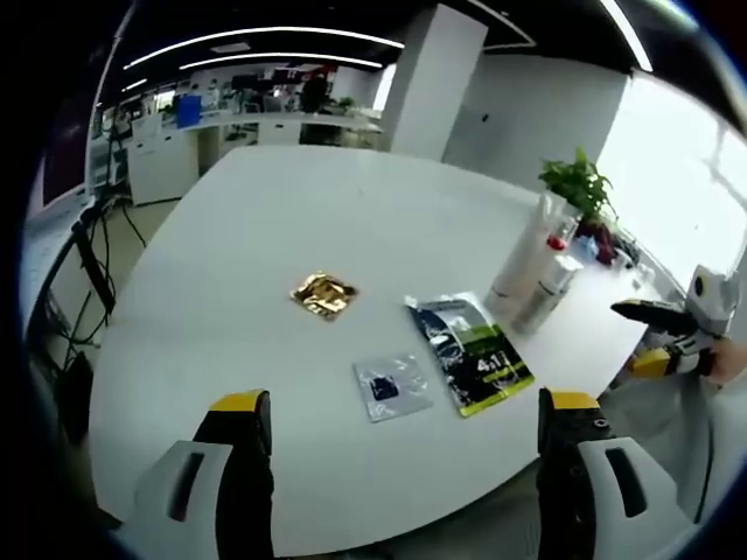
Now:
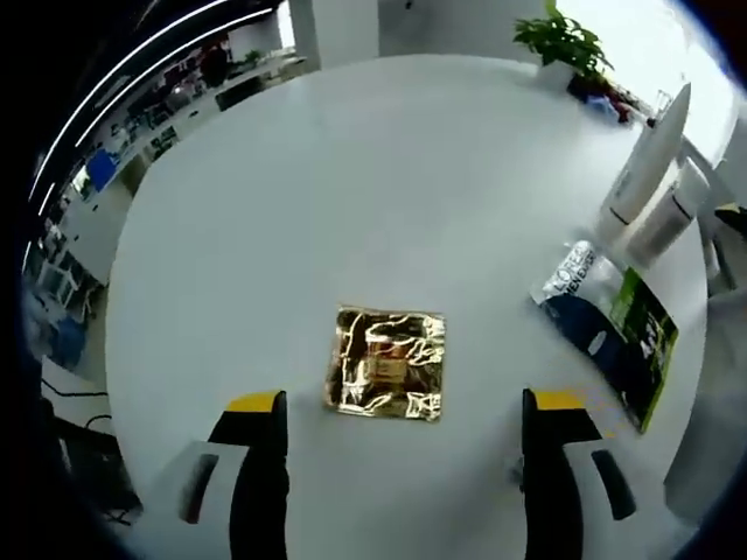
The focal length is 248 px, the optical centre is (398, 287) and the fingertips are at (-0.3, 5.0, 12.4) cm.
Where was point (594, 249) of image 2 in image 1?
[470, 303]
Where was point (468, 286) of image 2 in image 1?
[380, 288]
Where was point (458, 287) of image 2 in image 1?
[375, 287]
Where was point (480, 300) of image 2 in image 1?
[382, 295]
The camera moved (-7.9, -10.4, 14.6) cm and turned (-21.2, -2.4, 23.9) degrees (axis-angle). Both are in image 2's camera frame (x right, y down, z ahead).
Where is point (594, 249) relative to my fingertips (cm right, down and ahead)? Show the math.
Match in image 1: (470, 303)
Lens distortion: too large to triangulate
Depth by eye: about 16.7 cm
Right of the camera: about 17.4 cm
Down from the camera: about -3.4 cm
From the fingertips = (right, down, depth) - fingertips = (17.4, -3.4, 16.7) - (-0.3, 5.0, 12.4) = (17.7, -8.4, 4.3) cm
If I closed now, would that point be between the fingertips? no
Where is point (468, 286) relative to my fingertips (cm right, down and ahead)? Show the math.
Match in image 1: (380, 288)
Lens distortion: small
Corrected for the turn = (380, 288) rotated by (21.2, 2.4, -23.9) degrees = (372, 201)
Parallax in x = 372 - 468 = -96 px
Pixels from centre = 372 - 398 = -26 px
Depth = (focal length * move right - pixels from centre * move ahead) / parallax = (248 * (-7.9) - (-26) * 14.6) / (-96) = (-1959.2 - (-379.6)) / (-96) = -1579.6 / (-96) = 16.5 cm
Right of the camera = (x - centre x) * depth / focal length = (468 - 398) * 16.5 / 248 = 4.7 cm
Down from the camera = (y - centre y) * depth / focal length = (286 - 287) * 16.5 / 248 = -0.1 cm
From the fingertips = (right, down, depth) - fingertips = (4.7, -0.1, 16.5) - (-0.3, 5.0, 12.4) = (5.0, -5.1, 4.1) cm
If I closed now, would that point be between the fingertips? no
